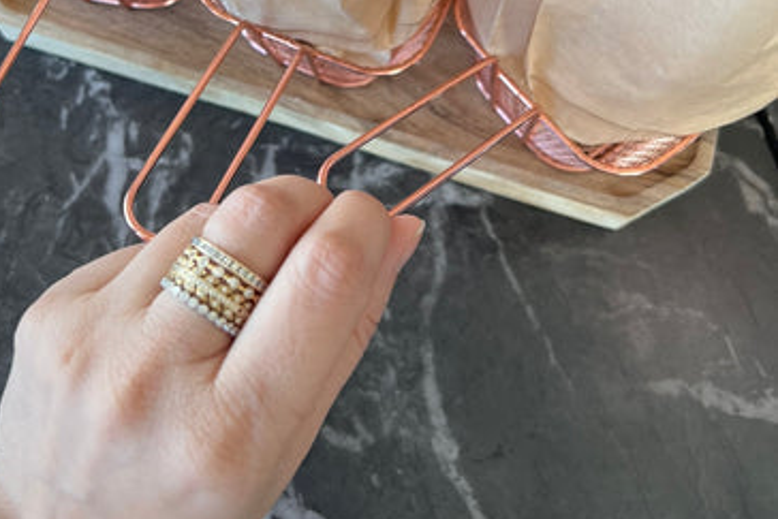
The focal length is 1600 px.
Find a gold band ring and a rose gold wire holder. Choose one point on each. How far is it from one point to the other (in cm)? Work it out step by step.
Gold band ring: at (214, 285), depth ≈ 38.5 cm
Rose gold wire holder: at (514, 122), depth ≈ 48.4 cm
Offset across the image ≈ 9.2 cm
Depth offset = 48.4 - 38.5 = 9.9 cm
Distance = √(offset across the image² + depth offset²) = √(9.2² + 9.9²) = 13.5 cm
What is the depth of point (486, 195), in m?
0.515
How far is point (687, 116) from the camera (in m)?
0.443
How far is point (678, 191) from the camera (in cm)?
50.1
